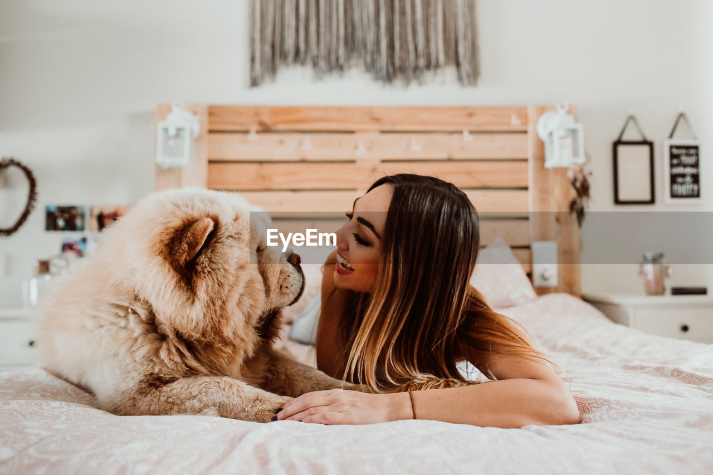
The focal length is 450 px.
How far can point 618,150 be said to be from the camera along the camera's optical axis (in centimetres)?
317

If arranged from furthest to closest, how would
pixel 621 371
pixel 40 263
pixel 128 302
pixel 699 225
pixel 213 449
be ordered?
pixel 699 225
pixel 40 263
pixel 621 371
pixel 128 302
pixel 213 449

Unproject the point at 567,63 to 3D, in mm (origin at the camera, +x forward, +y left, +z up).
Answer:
(3240, -1508, 1240)

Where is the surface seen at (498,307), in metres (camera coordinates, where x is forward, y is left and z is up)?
(2.56, -0.80, -0.40)

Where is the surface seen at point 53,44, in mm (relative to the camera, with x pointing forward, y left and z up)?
(3053, 2039, 1296)

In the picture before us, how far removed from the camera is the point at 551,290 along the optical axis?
9.78 feet

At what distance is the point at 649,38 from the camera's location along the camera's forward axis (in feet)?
10.8

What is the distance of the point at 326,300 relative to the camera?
50.3 inches

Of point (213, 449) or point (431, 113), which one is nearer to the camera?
point (213, 449)

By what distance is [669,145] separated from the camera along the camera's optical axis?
3213 mm

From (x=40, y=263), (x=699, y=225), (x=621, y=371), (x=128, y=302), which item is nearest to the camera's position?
(x=128, y=302)

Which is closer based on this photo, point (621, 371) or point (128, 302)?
point (128, 302)

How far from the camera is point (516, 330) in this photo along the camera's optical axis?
37.4 inches

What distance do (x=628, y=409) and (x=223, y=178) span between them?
2615 mm

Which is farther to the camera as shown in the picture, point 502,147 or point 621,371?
point 502,147

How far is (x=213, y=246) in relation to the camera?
91 centimetres

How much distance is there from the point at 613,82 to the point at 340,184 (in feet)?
6.90

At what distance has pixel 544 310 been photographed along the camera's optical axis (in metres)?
2.44

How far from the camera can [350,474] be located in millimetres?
535

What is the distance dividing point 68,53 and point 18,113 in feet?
1.69

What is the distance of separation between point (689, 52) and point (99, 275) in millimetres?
4032

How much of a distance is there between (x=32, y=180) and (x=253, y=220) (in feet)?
8.76

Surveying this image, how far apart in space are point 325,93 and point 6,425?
278cm
